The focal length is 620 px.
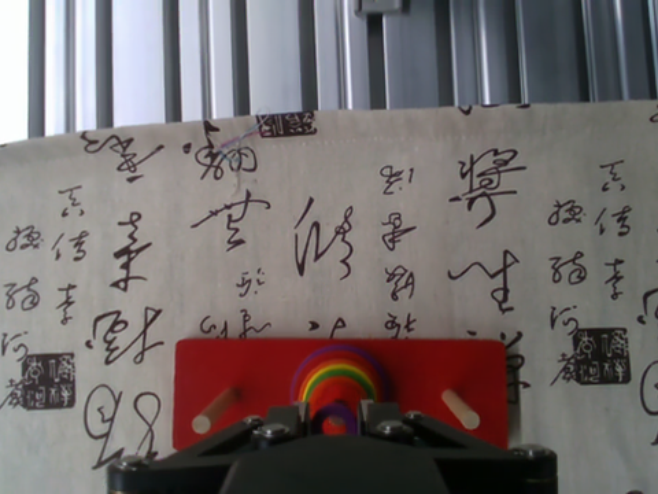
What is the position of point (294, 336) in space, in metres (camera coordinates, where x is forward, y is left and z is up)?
(0.346, 0.019, -0.050)

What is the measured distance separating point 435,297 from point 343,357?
0.066 m

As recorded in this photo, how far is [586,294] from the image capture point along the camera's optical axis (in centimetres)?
34.0

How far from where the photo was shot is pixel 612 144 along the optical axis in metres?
0.342

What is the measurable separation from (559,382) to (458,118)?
15.4 cm

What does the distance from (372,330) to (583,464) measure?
133 millimetres

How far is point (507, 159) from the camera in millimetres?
345

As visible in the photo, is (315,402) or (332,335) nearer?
(315,402)

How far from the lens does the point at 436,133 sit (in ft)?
1.126

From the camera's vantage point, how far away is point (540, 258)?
34.2 cm

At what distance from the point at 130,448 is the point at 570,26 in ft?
1.120

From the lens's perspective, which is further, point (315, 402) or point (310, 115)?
point (310, 115)

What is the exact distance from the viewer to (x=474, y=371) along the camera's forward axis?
330 millimetres

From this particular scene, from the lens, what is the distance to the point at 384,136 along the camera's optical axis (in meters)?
0.344

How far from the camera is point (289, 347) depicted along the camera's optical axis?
0.335 metres

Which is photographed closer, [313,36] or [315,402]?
[315,402]

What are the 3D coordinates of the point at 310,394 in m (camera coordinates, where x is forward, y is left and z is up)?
(0.295, 0.009, -0.070)
